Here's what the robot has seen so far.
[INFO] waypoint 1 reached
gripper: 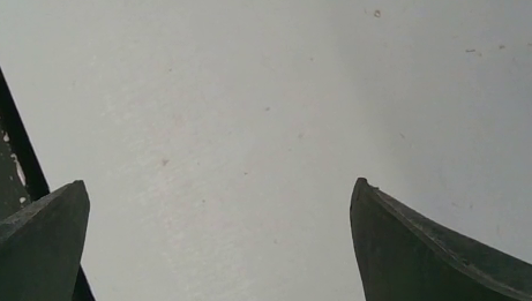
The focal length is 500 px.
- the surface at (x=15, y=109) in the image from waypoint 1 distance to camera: 34.8 centimetres
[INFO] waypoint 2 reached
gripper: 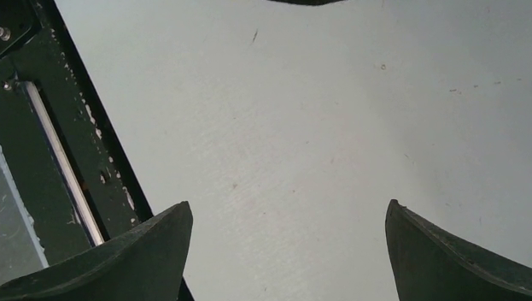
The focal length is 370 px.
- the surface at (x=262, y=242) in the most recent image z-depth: 32.0 centimetres
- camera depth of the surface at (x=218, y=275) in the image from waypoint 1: 31.9 centimetres
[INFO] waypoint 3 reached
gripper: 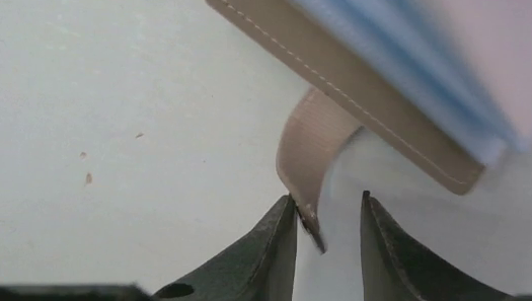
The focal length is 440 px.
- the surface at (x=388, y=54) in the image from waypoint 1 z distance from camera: 30.1 centimetres
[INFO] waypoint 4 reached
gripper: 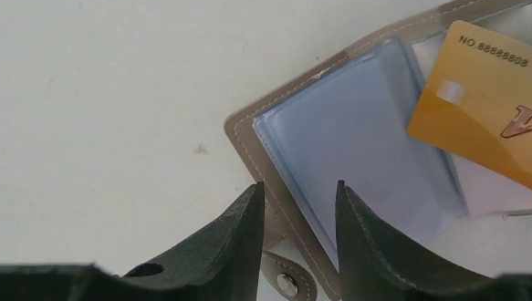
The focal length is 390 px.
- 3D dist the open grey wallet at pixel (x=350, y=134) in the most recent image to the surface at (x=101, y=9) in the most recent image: 10.4 centimetres
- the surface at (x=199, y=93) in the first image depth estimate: 32.1 centimetres
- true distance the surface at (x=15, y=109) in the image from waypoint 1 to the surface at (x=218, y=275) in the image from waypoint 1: 19.0 centimetres
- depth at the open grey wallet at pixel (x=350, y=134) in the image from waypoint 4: 16.1 centimetres
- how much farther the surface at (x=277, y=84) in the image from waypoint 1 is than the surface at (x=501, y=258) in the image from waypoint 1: 21.8 centimetres
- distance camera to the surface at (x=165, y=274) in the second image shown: 11.8 centimetres
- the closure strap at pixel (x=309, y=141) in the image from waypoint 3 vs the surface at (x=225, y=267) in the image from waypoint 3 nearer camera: The surface at (x=225, y=267) in the image from waypoint 3
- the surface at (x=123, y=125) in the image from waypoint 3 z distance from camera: 15.9 centimetres
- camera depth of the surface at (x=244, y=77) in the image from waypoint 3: 15.2 centimetres
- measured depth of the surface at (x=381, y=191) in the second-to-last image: 16.4 centimetres
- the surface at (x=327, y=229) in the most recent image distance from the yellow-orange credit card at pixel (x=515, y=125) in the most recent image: 8.6 centimetres
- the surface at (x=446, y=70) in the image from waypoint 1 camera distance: 29.6 centimetres
